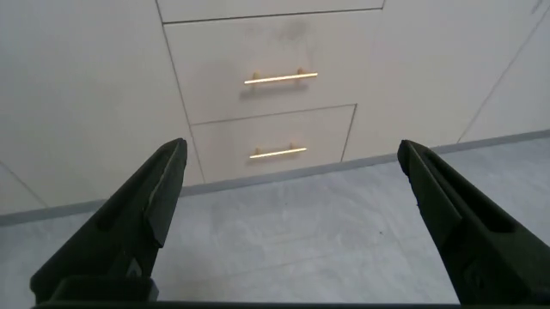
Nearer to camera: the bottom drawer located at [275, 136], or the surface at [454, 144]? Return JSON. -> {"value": "bottom drawer located at [275, 136]"}
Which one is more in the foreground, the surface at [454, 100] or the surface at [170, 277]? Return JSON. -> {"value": "surface at [170, 277]"}
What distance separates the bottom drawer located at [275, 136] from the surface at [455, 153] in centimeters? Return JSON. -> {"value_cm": 73.4}
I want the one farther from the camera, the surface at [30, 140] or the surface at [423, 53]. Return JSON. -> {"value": "surface at [423, 53]"}
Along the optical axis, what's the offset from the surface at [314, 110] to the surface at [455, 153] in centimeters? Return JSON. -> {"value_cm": 31.6}
